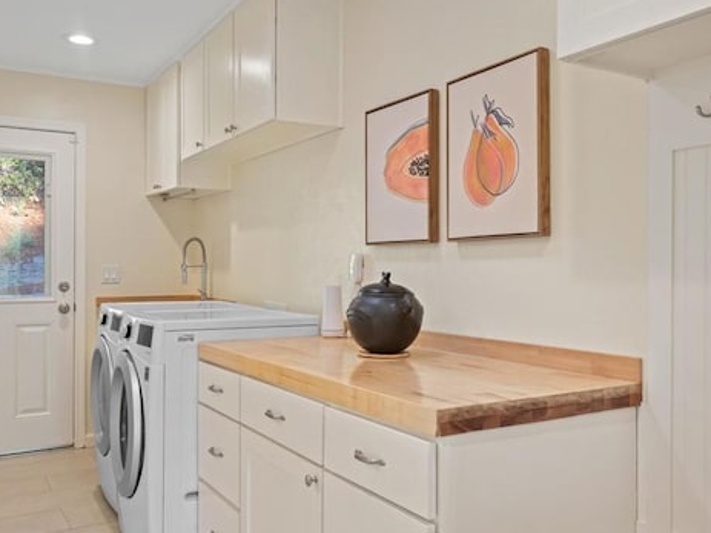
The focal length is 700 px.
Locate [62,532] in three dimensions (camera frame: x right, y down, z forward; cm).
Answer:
(-129, 117, 312)

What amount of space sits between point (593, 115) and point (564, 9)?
42 cm

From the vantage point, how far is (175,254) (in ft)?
16.0

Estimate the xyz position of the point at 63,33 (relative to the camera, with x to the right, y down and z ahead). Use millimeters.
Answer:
(-1497, -1199, 3666)

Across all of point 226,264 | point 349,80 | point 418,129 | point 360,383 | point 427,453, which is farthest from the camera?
point 226,264

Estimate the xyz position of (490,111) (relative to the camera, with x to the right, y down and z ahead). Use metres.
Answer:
(0.41, -0.47, 2.12)

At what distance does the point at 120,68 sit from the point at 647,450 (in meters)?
3.82

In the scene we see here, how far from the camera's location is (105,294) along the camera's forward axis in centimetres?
464

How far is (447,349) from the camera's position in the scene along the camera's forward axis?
7.56 feet

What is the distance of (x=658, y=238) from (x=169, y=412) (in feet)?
5.76

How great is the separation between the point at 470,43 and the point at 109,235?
3.18 m

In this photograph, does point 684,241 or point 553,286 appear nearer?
point 684,241

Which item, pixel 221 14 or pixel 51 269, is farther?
pixel 51 269

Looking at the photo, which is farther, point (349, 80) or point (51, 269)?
point (51, 269)

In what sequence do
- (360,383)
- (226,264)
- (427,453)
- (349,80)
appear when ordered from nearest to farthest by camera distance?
(427,453)
(360,383)
(349,80)
(226,264)

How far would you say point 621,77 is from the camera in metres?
1.72

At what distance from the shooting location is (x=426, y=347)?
2391mm

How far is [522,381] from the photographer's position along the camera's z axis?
1.67 m

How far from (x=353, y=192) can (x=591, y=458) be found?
162 centimetres

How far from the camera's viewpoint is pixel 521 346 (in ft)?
6.59

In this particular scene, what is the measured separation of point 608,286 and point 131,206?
370 centimetres

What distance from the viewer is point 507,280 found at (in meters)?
2.09

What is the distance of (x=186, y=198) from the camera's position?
16.1 ft
